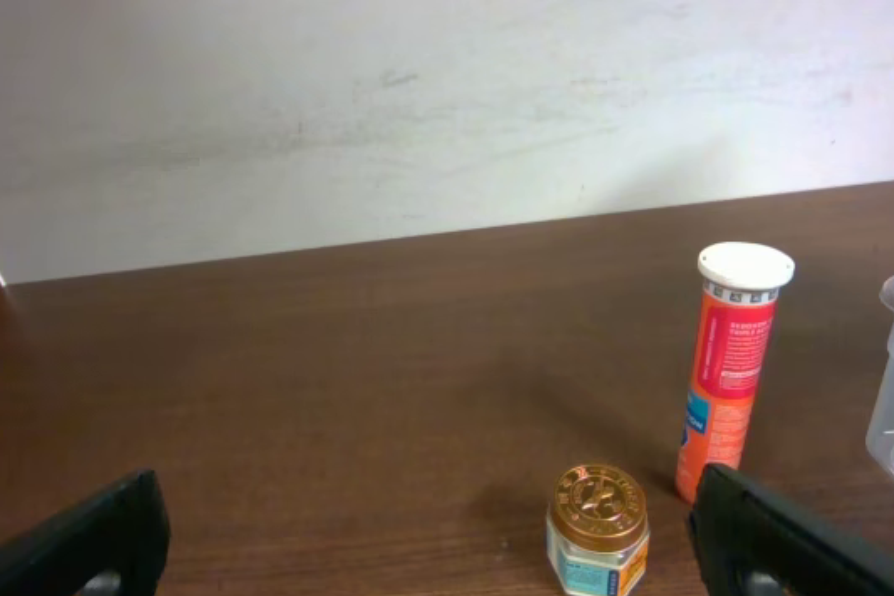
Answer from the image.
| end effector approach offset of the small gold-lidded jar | 0.088 meters |
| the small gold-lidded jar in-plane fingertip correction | 0.066 meters right and 0.103 meters down |
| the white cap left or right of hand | right |
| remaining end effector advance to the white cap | 0.134 meters |
